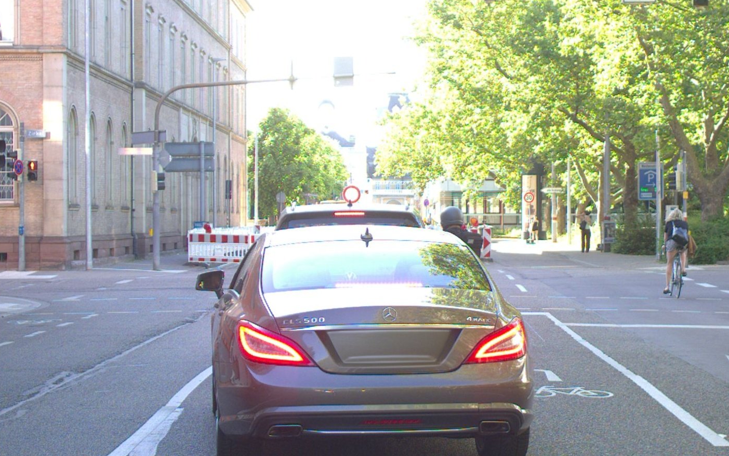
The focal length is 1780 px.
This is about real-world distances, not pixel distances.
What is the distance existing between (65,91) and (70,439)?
36996mm

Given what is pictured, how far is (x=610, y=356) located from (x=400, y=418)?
392 inches

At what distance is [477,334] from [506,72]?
222 ft

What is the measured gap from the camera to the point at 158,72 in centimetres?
6098

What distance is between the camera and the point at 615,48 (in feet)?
189

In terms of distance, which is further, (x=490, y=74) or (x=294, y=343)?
(x=490, y=74)

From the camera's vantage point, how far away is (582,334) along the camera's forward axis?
74.8ft

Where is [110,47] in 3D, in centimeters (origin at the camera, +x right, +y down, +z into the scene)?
(-766, -543, 5411)

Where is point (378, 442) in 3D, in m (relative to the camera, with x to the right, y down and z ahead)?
(0.07, 1.17, 9.76)

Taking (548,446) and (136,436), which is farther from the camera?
(136,436)

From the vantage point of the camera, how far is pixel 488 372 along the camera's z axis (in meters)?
9.70

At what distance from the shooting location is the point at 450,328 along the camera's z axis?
9749mm

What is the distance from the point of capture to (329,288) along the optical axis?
395 inches

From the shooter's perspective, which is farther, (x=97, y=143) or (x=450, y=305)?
(x=97, y=143)

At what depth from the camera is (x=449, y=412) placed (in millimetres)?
9621

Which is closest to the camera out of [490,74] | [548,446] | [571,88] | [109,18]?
[548,446]

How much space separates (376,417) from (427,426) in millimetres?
278

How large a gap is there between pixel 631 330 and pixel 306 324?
48.0ft

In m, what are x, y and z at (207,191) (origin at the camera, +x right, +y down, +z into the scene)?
(-6.51, -1.50, 74.00)

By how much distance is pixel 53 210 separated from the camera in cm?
4870

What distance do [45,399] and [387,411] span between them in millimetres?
6250

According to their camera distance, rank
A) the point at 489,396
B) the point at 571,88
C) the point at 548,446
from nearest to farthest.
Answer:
the point at 489,396
the point at 548,446
the point at 571,88

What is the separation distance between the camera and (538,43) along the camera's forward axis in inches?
2760
